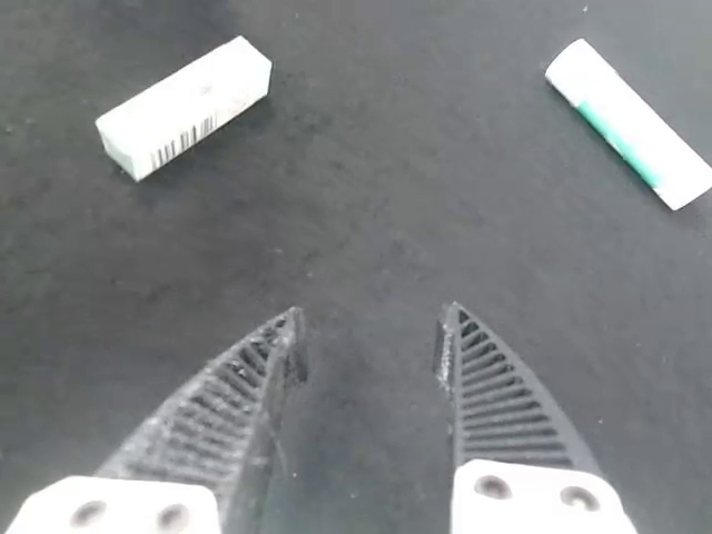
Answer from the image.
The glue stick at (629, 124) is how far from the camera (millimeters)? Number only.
209
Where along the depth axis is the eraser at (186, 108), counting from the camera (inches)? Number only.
6.3
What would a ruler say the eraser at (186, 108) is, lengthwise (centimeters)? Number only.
6.1
